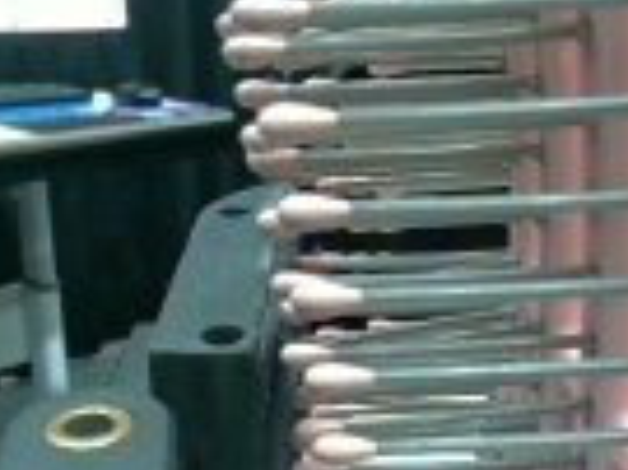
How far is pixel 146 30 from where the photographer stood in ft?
7.861

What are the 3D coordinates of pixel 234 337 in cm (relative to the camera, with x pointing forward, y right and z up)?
(8.7, -0.7, -0.9)

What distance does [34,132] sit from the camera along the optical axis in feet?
4.529

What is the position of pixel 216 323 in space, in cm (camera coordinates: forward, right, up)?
(8.7, -0.8, -0.8)

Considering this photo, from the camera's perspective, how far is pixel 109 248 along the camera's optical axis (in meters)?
2.486

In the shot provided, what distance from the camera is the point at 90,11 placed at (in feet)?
6.176

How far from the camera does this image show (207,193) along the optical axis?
8.666 feet

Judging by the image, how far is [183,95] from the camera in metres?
2.481

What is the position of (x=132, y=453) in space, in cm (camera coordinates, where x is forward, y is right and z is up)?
(7.5, -1.3, -1.6)

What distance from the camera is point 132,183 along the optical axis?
8.199ft

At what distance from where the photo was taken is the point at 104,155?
1.338 meters

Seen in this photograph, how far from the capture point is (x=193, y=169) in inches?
102.42
